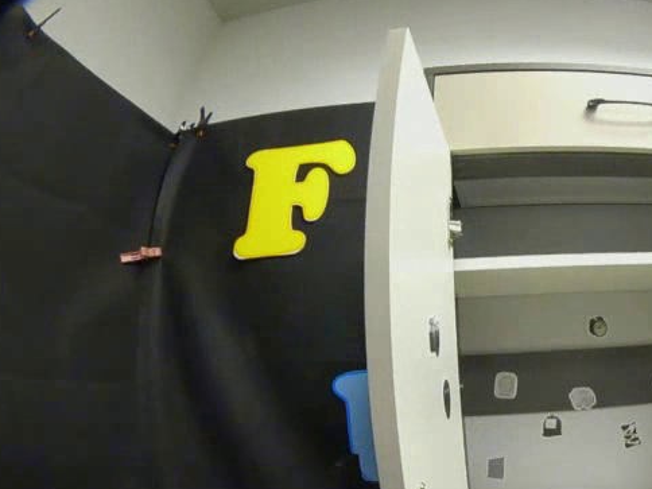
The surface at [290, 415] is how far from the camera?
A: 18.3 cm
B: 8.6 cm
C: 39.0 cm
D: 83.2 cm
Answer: D
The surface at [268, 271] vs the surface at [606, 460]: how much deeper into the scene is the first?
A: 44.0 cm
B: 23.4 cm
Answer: A
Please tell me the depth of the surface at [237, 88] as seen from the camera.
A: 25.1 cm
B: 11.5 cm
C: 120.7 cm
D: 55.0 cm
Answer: C
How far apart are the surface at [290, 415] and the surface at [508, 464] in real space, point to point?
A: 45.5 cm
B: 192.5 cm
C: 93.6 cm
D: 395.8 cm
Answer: A
